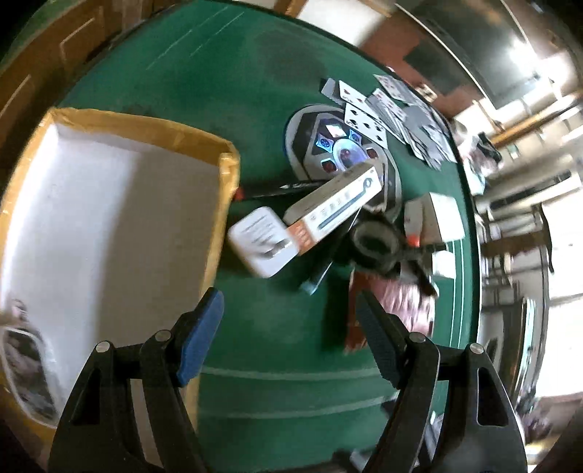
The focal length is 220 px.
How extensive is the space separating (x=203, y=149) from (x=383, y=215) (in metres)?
0.202

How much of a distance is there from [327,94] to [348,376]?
1.294ft

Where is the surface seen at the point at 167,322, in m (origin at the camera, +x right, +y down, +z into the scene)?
(-0.100, 0.070, 0.156)

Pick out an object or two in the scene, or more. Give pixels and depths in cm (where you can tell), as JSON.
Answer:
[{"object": "tray", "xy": [226, 171]}, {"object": "white box", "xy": [261, 238], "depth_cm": 17.4}]

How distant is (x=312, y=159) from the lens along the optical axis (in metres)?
0.254

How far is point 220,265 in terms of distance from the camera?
0.618 ft

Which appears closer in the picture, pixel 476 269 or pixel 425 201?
pixel 425 201

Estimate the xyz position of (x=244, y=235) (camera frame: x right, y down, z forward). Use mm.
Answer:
(-34, -2, 171)

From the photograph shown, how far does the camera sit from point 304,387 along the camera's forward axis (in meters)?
0.190

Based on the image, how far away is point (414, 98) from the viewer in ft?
1.480

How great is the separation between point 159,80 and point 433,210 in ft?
1.337

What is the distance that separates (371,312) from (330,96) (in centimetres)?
33.8

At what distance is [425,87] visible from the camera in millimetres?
1215

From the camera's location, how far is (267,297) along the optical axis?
19.8cm

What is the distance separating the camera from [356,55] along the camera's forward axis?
0.408m

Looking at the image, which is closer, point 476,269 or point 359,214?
point 359,214

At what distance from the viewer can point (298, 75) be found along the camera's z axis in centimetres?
29.1
